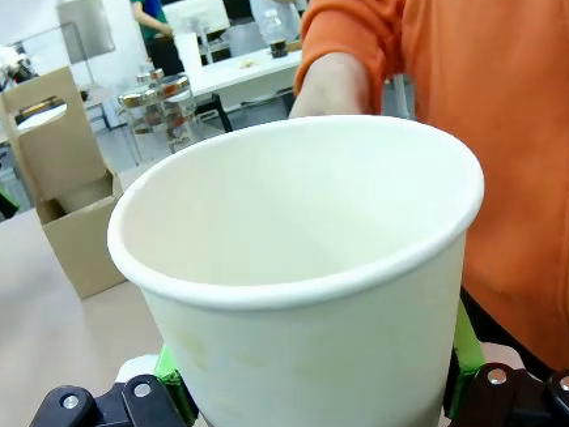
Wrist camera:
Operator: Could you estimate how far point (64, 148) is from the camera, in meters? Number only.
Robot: 0.494
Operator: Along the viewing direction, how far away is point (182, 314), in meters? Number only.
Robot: 0.081
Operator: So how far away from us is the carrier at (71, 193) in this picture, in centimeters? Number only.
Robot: 53.5
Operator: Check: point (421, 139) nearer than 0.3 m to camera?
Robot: Yes.
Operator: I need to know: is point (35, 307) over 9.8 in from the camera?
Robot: Yes.
